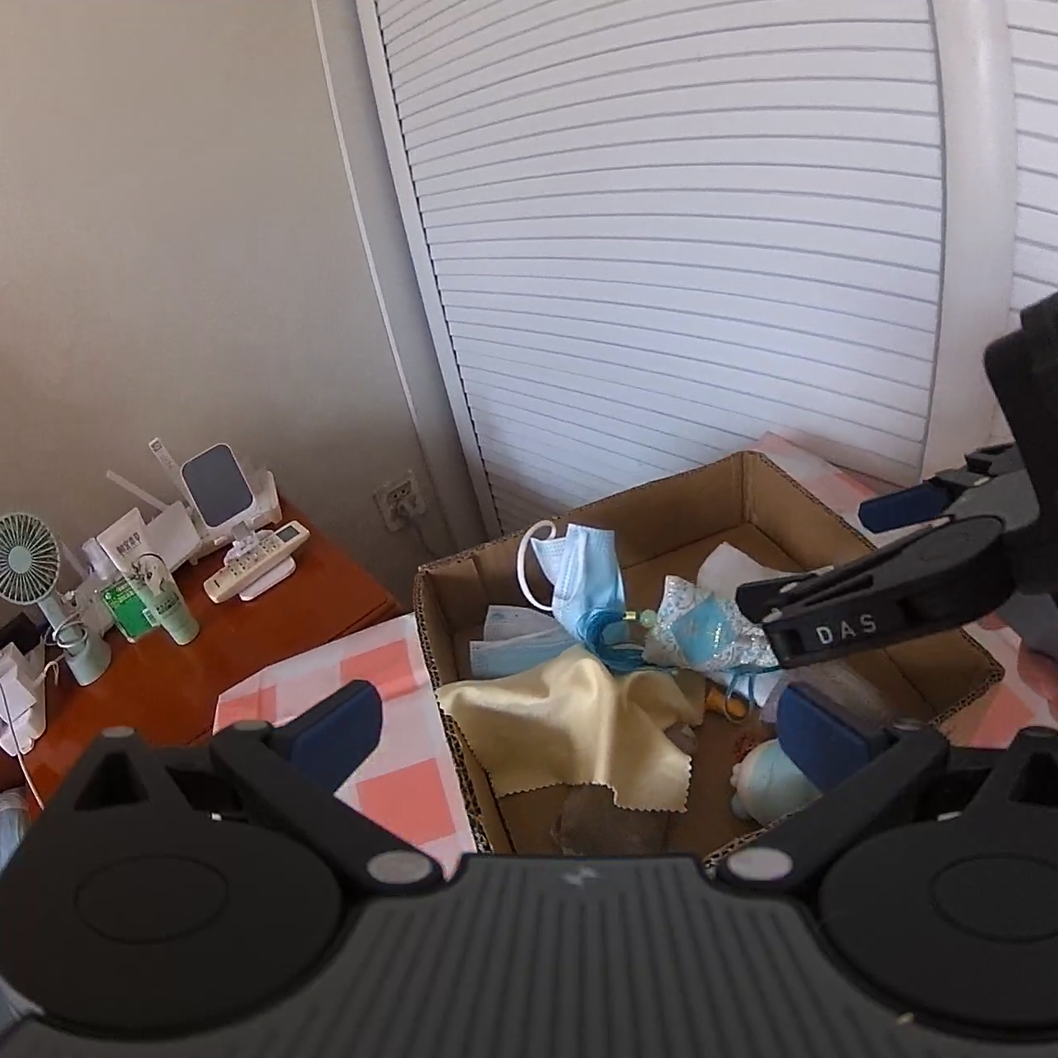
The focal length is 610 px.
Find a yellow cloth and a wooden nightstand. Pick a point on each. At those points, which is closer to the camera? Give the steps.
Yellow cloth: pixel (561, 722), depth: about 29.6 cm
Wooden nightstand: pixel (159, 688), depth: about 50.9 cm
Depths: 29.6 < 50.9
Closer: yellow cloth
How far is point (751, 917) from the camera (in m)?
0.05
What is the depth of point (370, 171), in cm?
74.8
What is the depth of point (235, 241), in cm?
67.4
